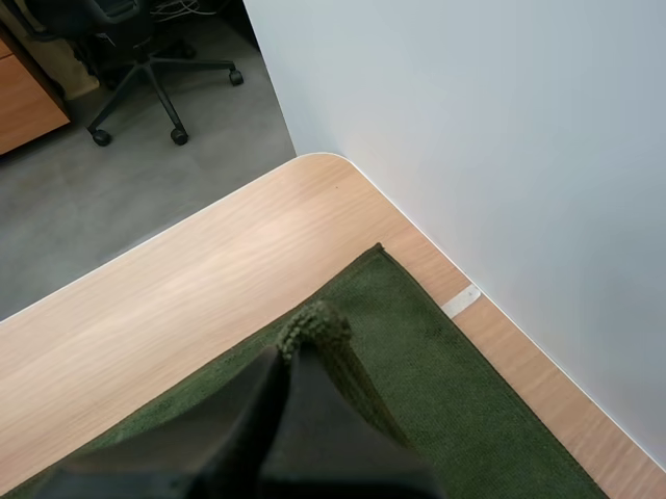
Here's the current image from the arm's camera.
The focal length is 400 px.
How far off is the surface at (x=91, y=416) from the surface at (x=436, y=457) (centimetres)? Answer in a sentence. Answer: A string stretched from the surface at (x=436, y=457) to the surface at (x=91, y=416) would measure 24.7 cm.
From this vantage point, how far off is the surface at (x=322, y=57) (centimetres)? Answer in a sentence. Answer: The distance between the lens and the surface at (x=322, y=57) is 31.0 cm.
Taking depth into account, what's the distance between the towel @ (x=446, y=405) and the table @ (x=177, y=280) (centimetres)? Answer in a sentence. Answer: The segment joining the towel @ (x=446, y=405) and the table @ (x=177, y=280) has a length of 24.1 cm.
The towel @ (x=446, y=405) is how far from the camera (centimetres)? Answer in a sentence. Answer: The camera depth at the towel @ (x=446, y=405) is 25.9 cm.
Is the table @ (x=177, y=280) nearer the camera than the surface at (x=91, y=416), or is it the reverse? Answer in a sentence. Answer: Of the table @ (x=177, y=280) and the surface at (x=91, y=416), the shallower in depth is the surface at (x=91, y=416).
